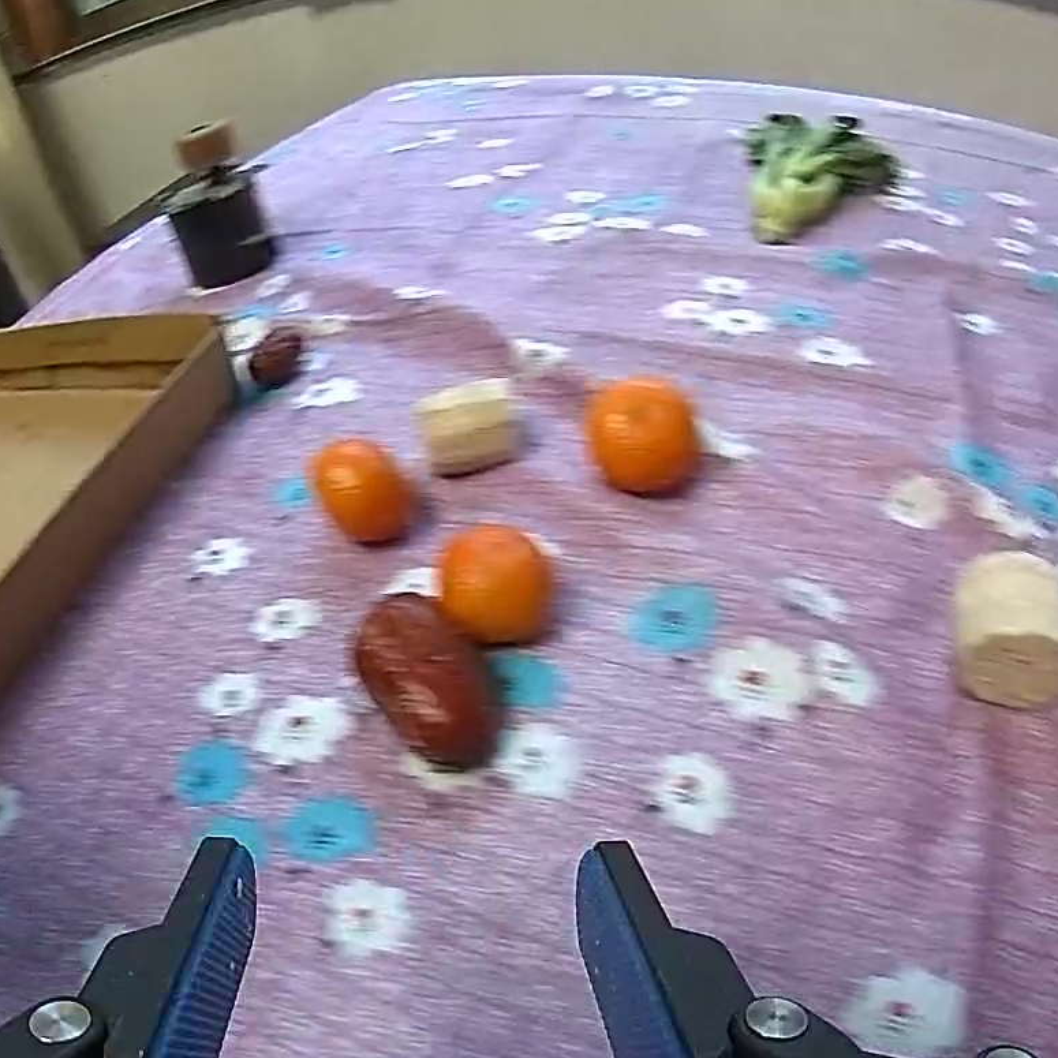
The camera sees the big red date at a depth of 20.3 cm.
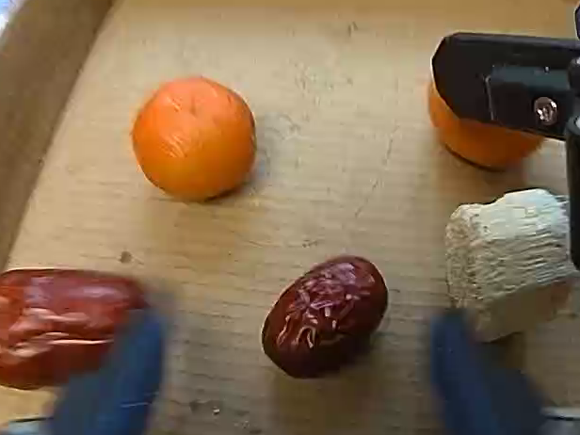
The camera sees the wrinkled red date @ 326,315 at a depth of 12.5 cm.
